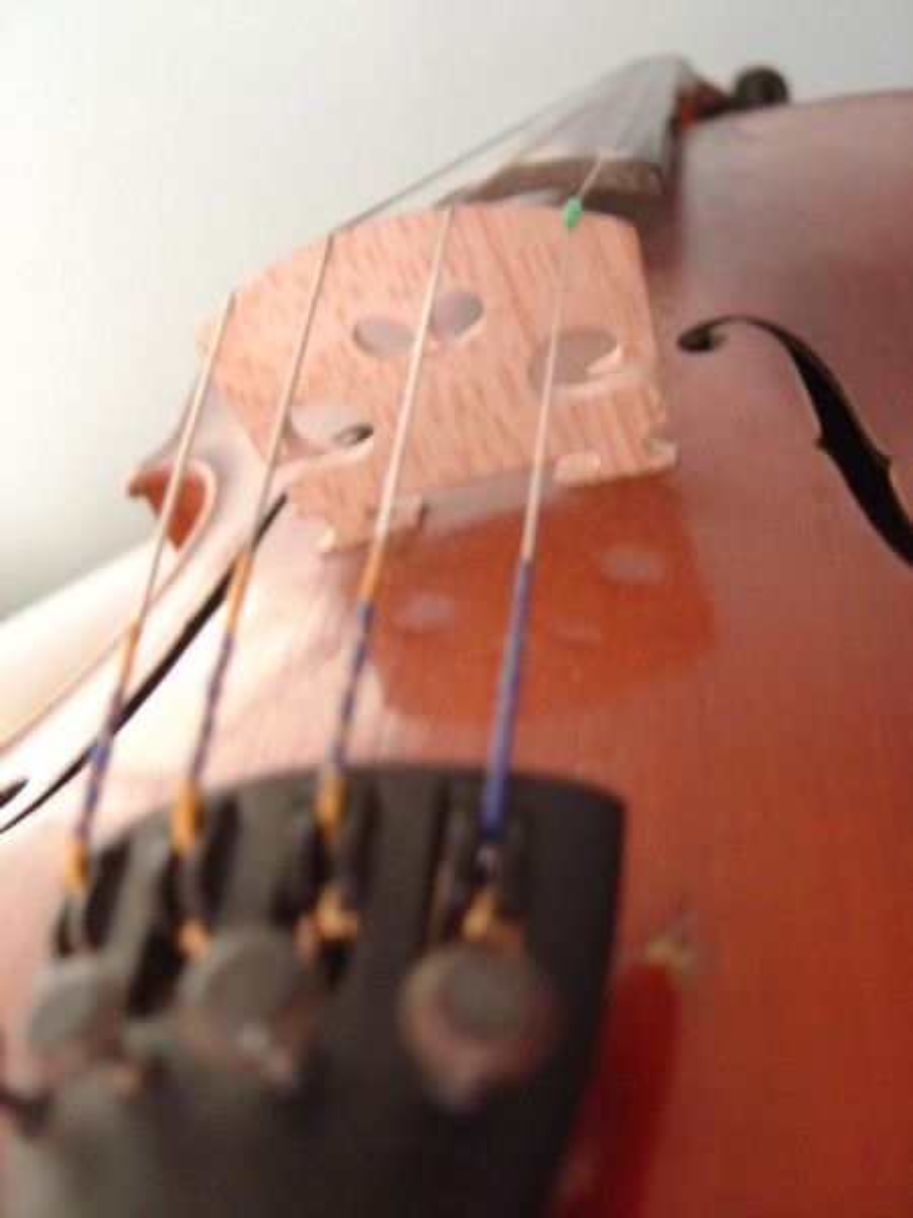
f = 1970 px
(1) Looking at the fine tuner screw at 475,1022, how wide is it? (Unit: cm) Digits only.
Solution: 1.0
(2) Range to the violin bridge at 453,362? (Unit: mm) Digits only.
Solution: 202
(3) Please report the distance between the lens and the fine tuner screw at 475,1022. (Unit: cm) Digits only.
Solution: 12.2
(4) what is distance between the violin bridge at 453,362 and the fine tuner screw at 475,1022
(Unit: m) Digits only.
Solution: 0.095
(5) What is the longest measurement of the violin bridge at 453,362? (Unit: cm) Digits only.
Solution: 4.5
